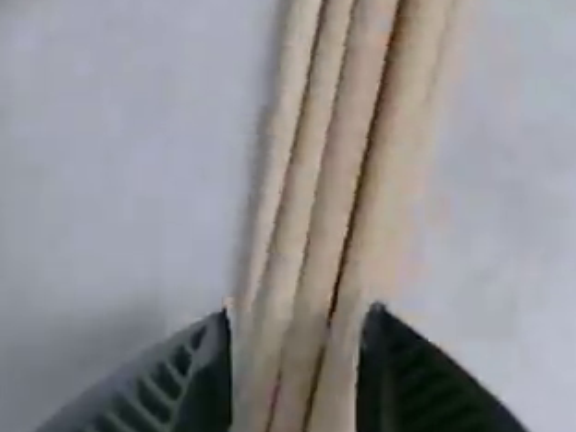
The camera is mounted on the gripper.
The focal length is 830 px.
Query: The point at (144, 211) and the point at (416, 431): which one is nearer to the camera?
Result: point at (416, 431)
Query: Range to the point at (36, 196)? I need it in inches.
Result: 6.0
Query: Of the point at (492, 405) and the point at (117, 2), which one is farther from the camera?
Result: point at (117, 2)
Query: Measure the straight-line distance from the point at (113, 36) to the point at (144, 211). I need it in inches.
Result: 1.2
